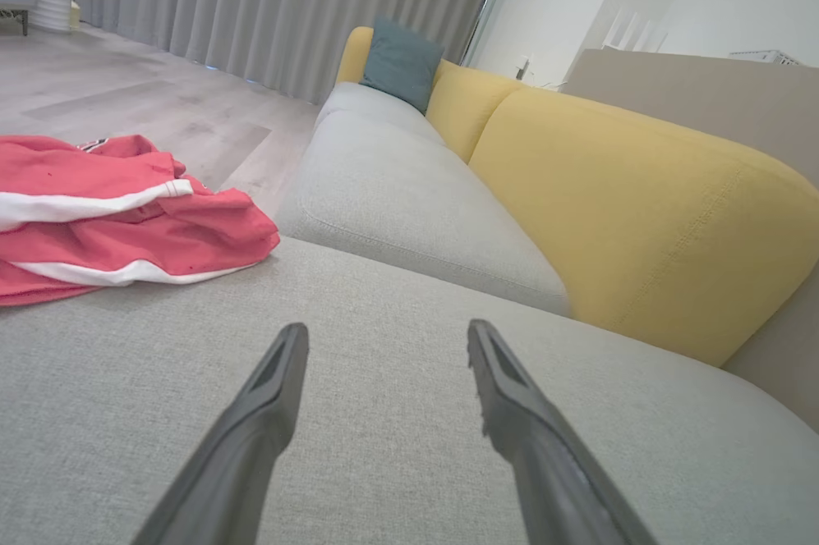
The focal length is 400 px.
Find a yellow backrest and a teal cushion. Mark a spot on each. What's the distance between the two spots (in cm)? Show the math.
Yellow backrest: pixel (675, 222), depth: about 65.2 cm
Teal cushion: pixel (405, 57), depth: about 248.4 cm
Difference in the image plane: about 143.3 cm
Depth difference = 248.4 - 65.2 = 183.2 cm
Straight-line distance = sqrt(difference in the image plane^2 + depth difference^2) = sqrt(143.3^2 + 183.2^2) = 232.6 cm
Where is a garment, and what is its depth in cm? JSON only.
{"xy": [43, 221], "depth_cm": 27.6}
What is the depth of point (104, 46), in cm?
256.8
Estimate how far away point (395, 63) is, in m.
2.481
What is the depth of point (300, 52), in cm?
324.8
